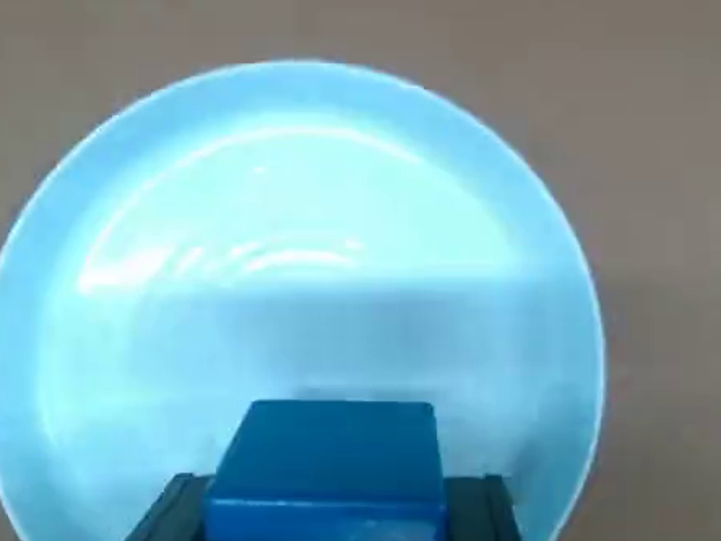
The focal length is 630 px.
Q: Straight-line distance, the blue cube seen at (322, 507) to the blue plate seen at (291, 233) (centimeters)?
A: roughly 10.6 cm
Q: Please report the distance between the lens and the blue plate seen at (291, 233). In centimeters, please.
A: roughly 20.4 cm
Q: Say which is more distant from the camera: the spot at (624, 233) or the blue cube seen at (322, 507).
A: the spot at (624, 233)
